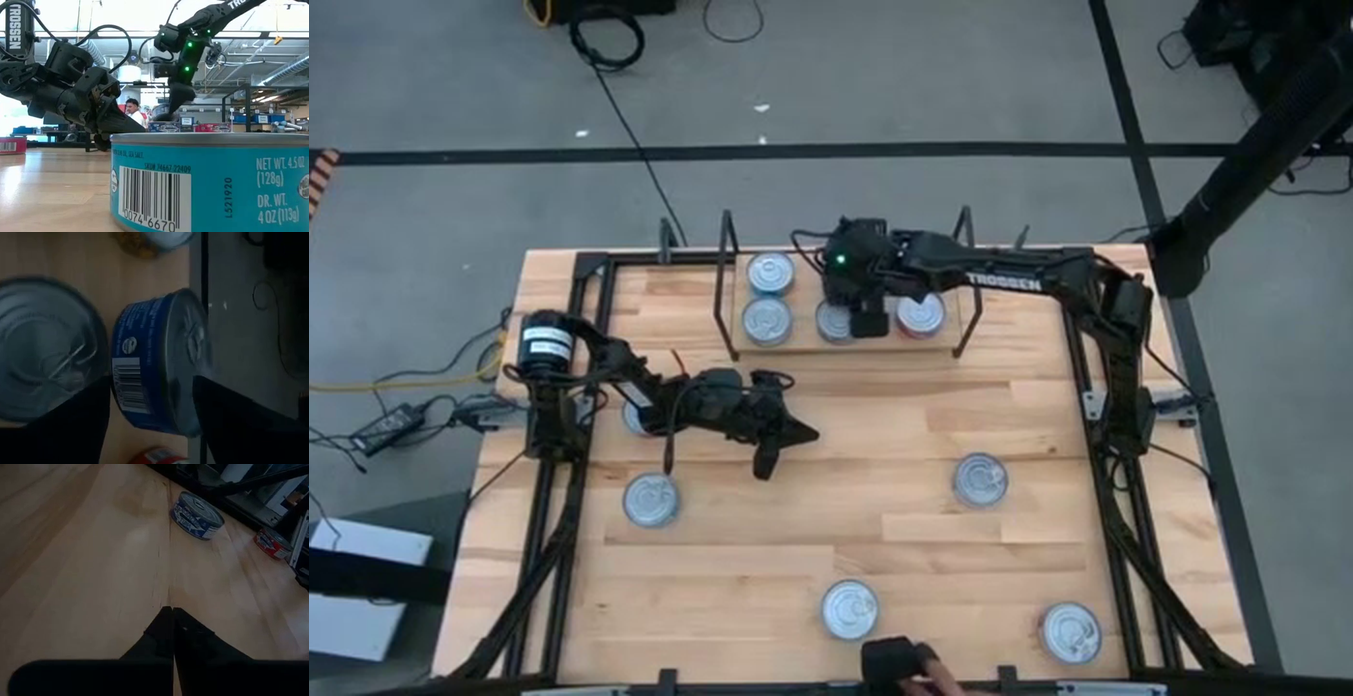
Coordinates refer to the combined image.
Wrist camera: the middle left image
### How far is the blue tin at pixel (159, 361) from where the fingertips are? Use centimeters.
2.1 cm

